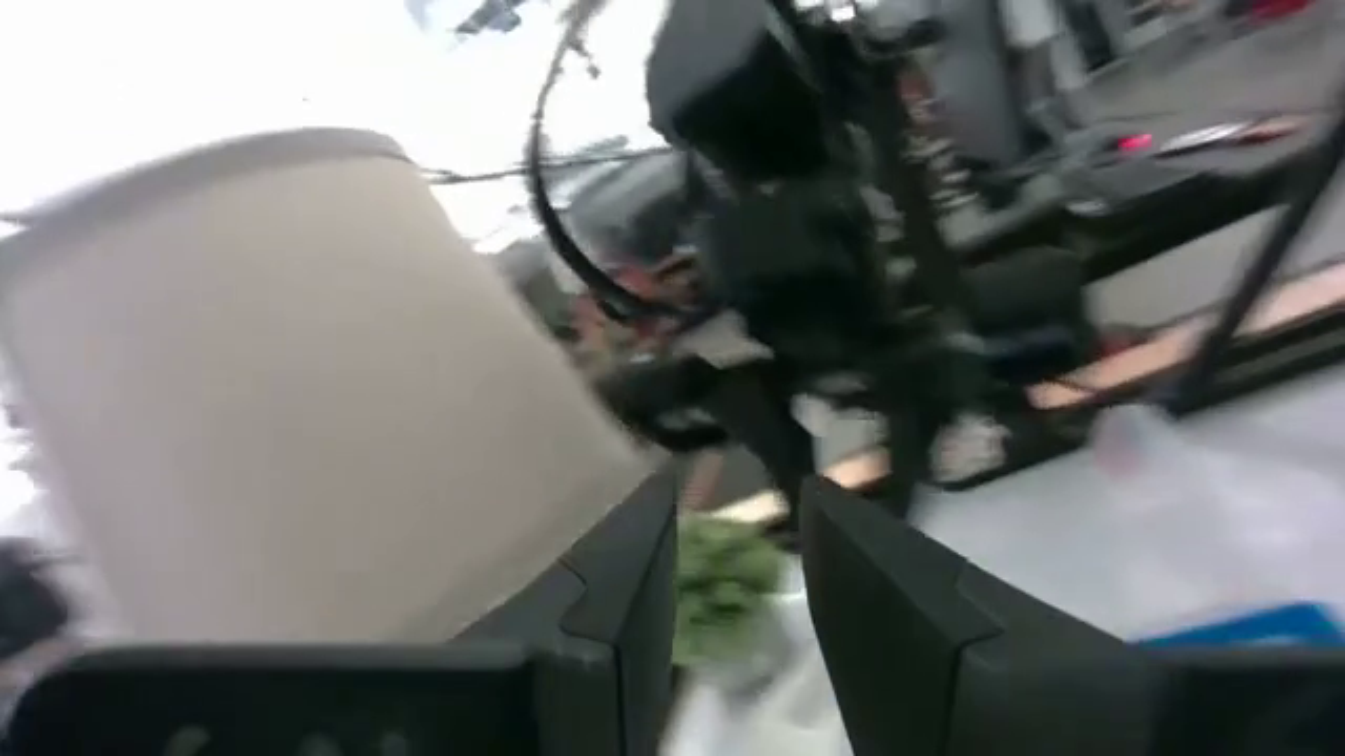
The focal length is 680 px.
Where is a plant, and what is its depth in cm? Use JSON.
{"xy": [730, 563], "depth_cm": 55.6}
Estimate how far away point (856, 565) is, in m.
0.08
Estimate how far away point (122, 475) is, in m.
0.23
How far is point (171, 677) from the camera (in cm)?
3.5
